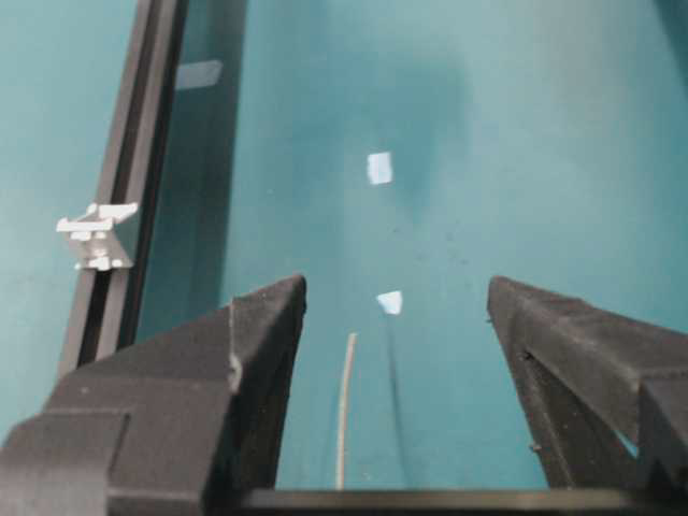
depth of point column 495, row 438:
0.271 m
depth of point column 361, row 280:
0.308 m
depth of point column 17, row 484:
0.069 m
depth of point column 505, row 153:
0.344 m
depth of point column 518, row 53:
0.378 m
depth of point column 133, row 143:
0.305 m
